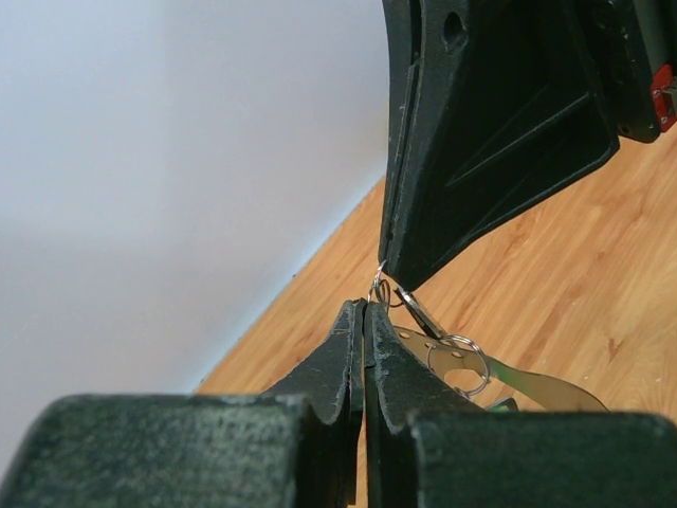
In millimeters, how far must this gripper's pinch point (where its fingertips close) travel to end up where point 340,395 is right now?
72

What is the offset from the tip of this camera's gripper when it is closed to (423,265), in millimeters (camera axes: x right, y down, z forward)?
(20, -15, 1)

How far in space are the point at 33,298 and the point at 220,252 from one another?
0.821 feet

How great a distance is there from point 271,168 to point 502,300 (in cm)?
43.5

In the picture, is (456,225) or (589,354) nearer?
(456,225)

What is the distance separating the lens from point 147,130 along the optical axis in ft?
2.130

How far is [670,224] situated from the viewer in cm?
42.9

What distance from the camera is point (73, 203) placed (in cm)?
61.9

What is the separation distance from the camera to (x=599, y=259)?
451 millimetres

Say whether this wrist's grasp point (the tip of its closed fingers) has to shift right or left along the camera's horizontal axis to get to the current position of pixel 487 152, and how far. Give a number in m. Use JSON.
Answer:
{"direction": "right", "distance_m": 0.035}

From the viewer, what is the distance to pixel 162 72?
645mm

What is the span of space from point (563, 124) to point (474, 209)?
3.6 centimetres

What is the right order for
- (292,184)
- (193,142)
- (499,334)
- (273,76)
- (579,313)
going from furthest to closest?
(292,184), (273,76), (193,142), (499,334), (579,313)

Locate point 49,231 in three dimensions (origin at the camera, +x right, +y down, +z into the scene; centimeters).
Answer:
(-37.3, -2.9, 61.1)

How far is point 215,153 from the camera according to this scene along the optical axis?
704 millimetres

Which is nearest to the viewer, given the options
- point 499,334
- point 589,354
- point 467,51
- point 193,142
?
point 467,51

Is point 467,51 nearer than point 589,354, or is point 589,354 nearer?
point 467,51

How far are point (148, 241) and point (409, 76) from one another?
624mm

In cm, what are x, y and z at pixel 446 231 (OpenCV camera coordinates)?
(3.5, -0.7, 14.5)

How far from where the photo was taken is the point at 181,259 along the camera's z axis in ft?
2.316

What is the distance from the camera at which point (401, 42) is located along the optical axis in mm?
128

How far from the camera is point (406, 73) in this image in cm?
12.8

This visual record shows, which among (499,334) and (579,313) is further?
(499,334)

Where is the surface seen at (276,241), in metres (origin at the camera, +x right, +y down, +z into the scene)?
(-0.103, -0.020, 0.783)

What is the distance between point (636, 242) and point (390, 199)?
407mm

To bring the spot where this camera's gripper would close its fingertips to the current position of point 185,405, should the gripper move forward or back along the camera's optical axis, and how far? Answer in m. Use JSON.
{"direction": "back", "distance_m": 0.114}

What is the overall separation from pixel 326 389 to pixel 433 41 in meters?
0.088
